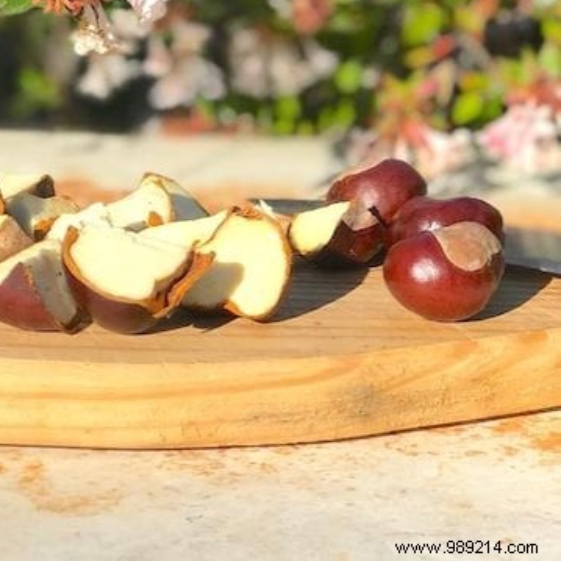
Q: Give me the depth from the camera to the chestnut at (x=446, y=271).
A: 77.2 centimeters
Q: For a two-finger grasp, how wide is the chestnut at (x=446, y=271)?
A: 3.2 centimeters
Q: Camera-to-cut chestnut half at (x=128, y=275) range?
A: 74.7 centimeters
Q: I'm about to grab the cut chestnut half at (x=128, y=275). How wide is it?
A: 3.4 centimeters
